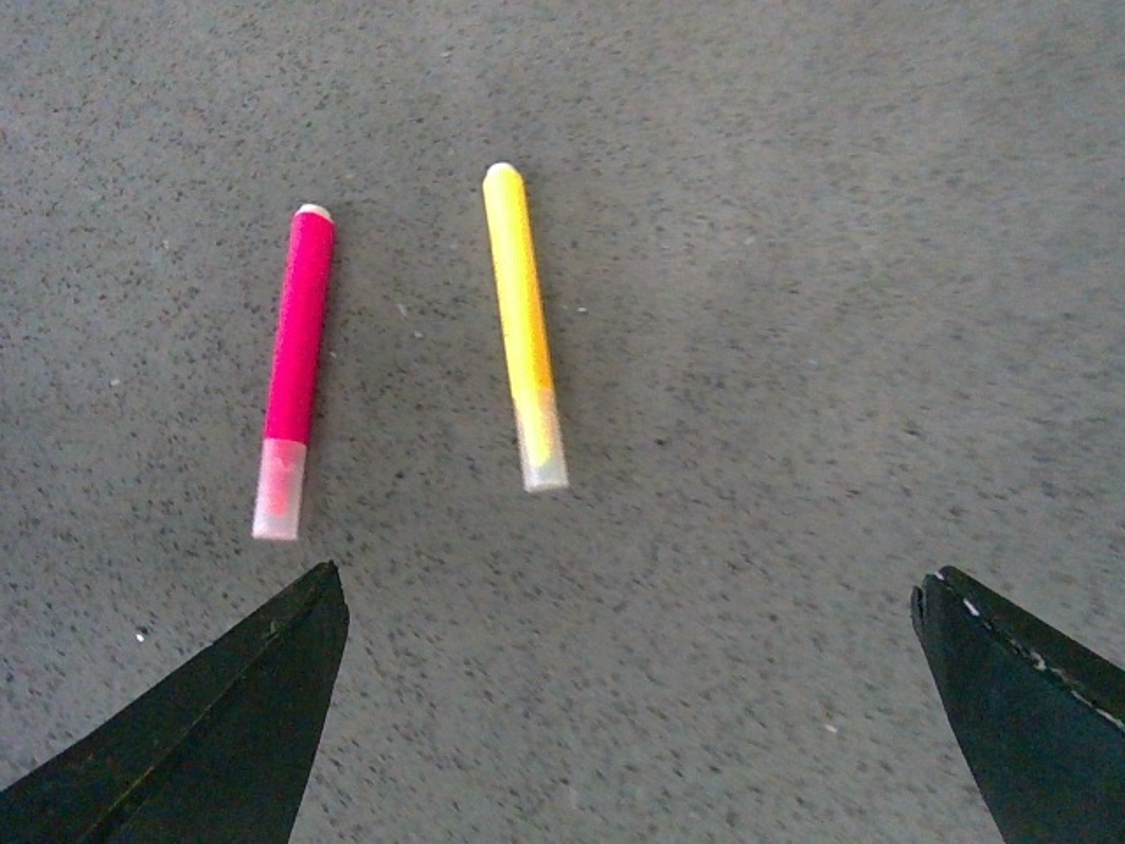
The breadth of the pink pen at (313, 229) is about 0.015 meters.
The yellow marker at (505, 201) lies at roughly 0.274 meters from the camera.
